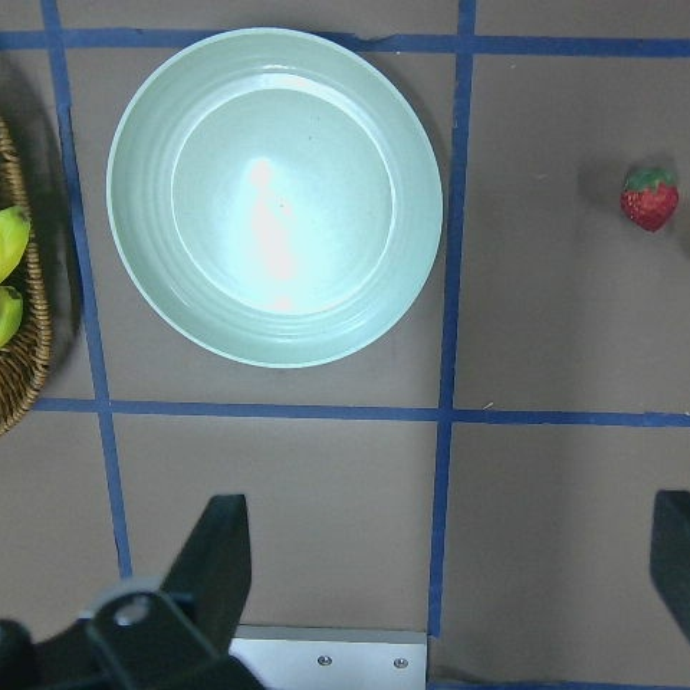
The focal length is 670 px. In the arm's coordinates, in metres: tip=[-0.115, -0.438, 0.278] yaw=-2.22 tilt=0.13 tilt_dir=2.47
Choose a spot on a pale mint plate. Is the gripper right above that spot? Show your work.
Pale mint plate: pixel (276, 207)
Where the gripper would land: (429, 264)
Offset right in the image ≈ -0.093 m
Offset up in the image ≈ 0.033 m
Image right, in the arm's axes = (cos(yaw), sin(yaw)) = (cos(-2.22), sin(-2.22)) = (-0.605, -0.797)
Image up, in the arm's axes = (-sin(yaw), cos(yaw)) = (0.797, -0.605)
Move = offset right × image right + offset up × image up = -0.093 × (-0.605, -0.797) + 0.033 × (0.797, -0.605) = (0.083, 0.054) m
Goal = tip + move = (-0.115, -0.438) + (0.083, 0.054) = (-0.032, -0.384) m
Length of the move = √(0.083² + 0.054²) = 0.099 m
Lined up (within 0.02 m)? 0.099 ≥ 0.02, so no
